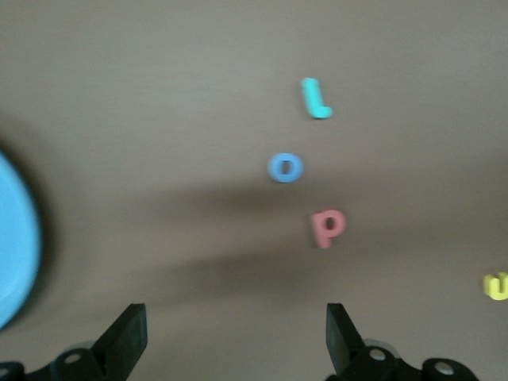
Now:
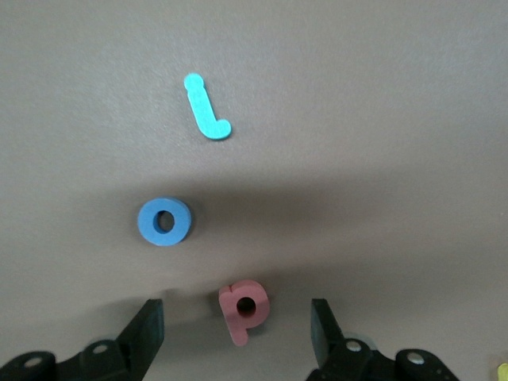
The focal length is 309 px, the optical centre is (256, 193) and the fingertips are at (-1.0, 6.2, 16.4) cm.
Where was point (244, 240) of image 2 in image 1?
[332, 183]
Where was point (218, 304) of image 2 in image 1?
[309, 220]
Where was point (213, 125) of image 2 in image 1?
[319, 109]
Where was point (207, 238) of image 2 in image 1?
[309, 180]
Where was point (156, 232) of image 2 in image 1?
[279, 174]
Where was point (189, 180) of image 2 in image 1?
[301, 142]
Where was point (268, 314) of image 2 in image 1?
[345, 229]
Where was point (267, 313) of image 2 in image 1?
[344, 228]
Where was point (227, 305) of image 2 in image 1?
[316, 221]
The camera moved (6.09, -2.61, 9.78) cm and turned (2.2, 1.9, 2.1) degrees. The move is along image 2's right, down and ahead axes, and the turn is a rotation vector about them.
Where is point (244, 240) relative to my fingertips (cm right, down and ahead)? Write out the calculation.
In image 1: (332, 183)
Lens distortion: small
Corrected for the turn = (332, 183) rotated by (-2.2, -1.9, -2.1) degrees = (321, 192)
Shift in x = 321 − 244 = 77 px
Pixels from centre = 321 − 256 = 65 px
Depth = (focal length × move right − pixels from centre × move ahead) ÷ shift = (309 × 6.09 − 65 × 9.78) ÷ 77 = (1881.81 − 635.7) ÷ 77 = 1246.11 ÷ 77 = 16.2 cm
Right of the camera = (x − centre x) × depth ÷ focal length = (244 − 256) × 16.2 ÷ 309 = -0.6 cm
Down from the camera = (y − centre y) × depth ÷ focal length = (240 − 193) × 16.2 ÷ 309 = 2.5 cm
From the fingertips = (right, down, depth) − fingertips = (-0.6, 2.5, 16.2) − (-1.0, 6.2, 16.4) = (0.4, -3.7, -0.2) cm
Would the fingertips close on that exact spot? no
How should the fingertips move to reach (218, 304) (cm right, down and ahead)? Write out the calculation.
In image 1: (309, 220)
Lens distortion: small
Corrected for the turn = (309, 220) rotated by (-2.2, -1.9, -2.1) degrees = (300, 230)
Shift in x = 300 − 218 = 82 px
Pixels from centre = 300 − 256 = 44 px
Depth = (focal length × move right − pixels from centre × move ahead) ÷ shift = (309 × 6.09 − 44 × 9.78) ÷ 82 = (1881.81 − 430.32) ÷ 82 = 1451.49 ÷ 82 = 17.7 cm
Right of the camera = (x − centre x) × depth ÷ focal length = (218 − 256) × 17.7 ÷ 309 = -2.2 cm
Down from the camera = (y − centre y) × depth ÷ focal length = (304 − 193) × 17.7 ÷ 309 = 6.4 cm
From the fingertips = (right, down, depth) − fingertips = (-2.2, 6.4, 17.7) − (-1.0, 6.2, 16.4) = (-1.2, 0.2, 1.3) cm
Would the fingertips close on that exact spot? maybe
